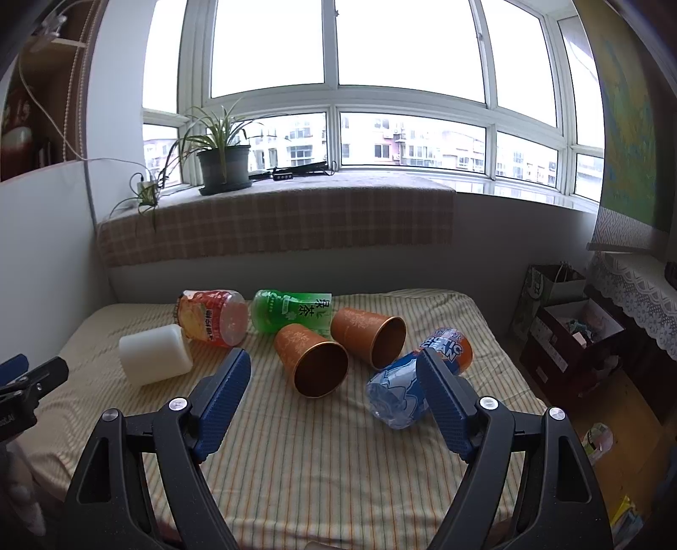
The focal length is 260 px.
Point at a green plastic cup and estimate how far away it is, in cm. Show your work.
Pixel: (276, 310)
Edge pixels: (251, 311), (331, 311)
Size in pixels = 331 - 251 = 80 px
Actual size ≈ 11.9 cm
Distance = focal length * actual size / size in pixels = 260 * 11.9 / 80 = 38.7 cm
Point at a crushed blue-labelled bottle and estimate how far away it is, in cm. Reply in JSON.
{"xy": [396, 396], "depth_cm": 21.5}
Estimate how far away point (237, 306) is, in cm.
36.6
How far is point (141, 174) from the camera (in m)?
0.645
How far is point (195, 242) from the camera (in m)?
0.537
